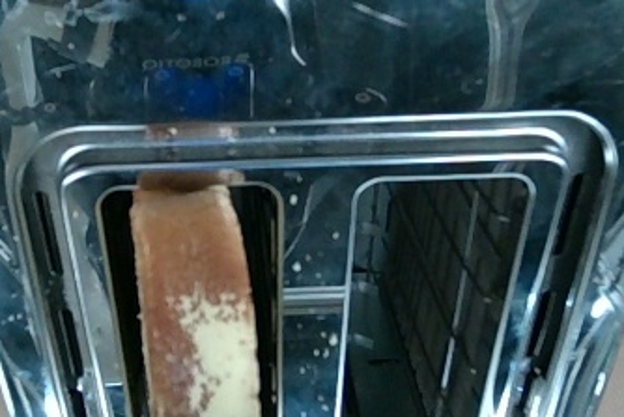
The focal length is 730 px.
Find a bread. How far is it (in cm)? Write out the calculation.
Position in the image: (197, 352)
Opposite edges: (143, 348), (257, 338)
Span in pixels = √((257 − 143)² + (348 − 338)²) = 114 px
Physical span ≈ 1.9 cm
Depth = focal length × physical span ÷ span in pixels = 730 × 1.9 ÷ 114 = 12.2 cm
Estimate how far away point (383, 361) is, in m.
0.291
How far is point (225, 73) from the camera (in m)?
0.130
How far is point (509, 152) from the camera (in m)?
0.142
